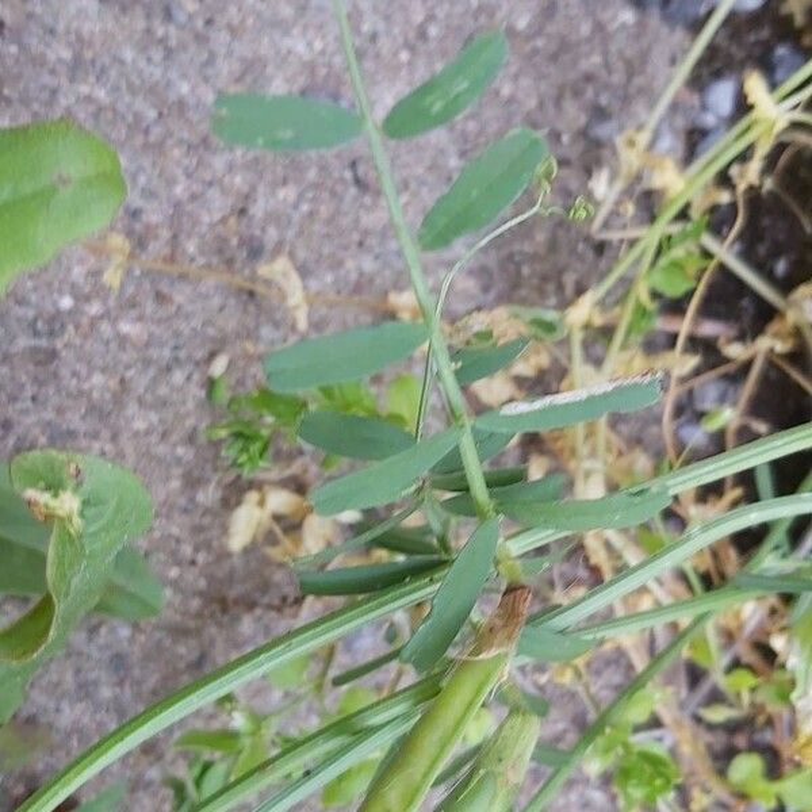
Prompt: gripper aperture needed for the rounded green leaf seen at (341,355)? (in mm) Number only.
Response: 5

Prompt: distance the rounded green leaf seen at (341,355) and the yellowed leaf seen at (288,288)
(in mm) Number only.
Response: 71

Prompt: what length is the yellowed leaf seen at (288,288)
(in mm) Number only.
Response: 12

